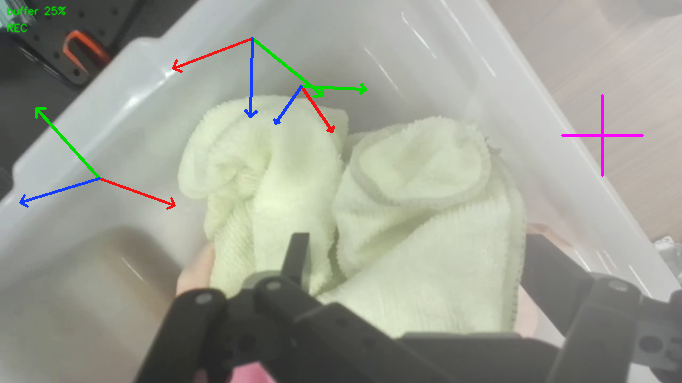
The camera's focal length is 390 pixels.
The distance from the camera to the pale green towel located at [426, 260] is 14.4 centimeters.
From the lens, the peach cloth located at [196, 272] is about 24.3 centimeters away.
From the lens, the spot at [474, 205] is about 14.1 centimeters away.
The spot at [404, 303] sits 14.6 centimeters from the camera.
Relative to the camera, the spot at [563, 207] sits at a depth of 15.0 centimeters.
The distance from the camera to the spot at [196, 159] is 19.8 centimeters.
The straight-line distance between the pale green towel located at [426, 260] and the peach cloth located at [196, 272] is 15.9 centimeters.
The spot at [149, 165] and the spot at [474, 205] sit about 17.4 centimeters from each other.
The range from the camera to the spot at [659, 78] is 44.8 centimeters.
